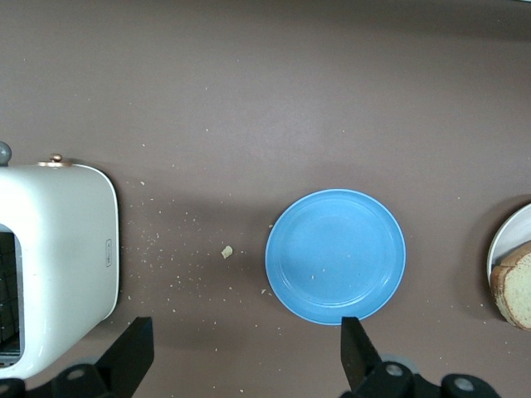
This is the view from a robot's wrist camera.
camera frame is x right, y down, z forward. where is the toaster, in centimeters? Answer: (-22.0, 0.1, 33.4)
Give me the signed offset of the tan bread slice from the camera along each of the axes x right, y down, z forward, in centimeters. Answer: (33.5, 10.1, 43.9)
